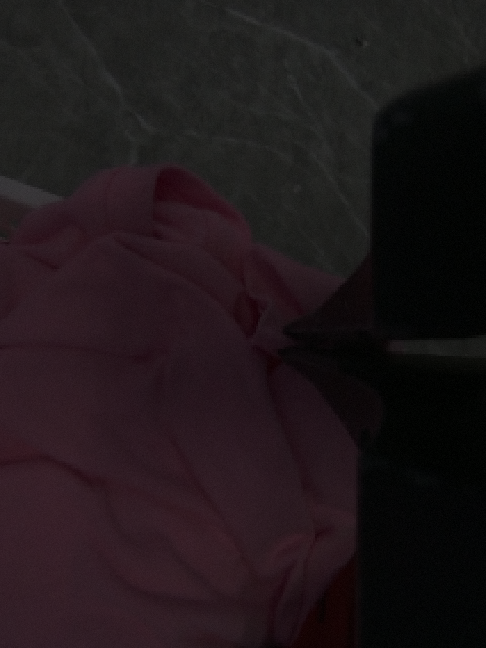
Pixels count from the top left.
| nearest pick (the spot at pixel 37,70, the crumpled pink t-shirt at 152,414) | the crumpled pink t-shirt at 152,414 |
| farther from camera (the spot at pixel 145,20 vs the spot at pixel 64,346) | the spot at pixel 145,20 |
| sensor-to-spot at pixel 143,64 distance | 0.296 metres |
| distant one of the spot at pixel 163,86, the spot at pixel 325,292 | the spot at pixel 163,86 |
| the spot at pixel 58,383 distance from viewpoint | 0.152 metres |
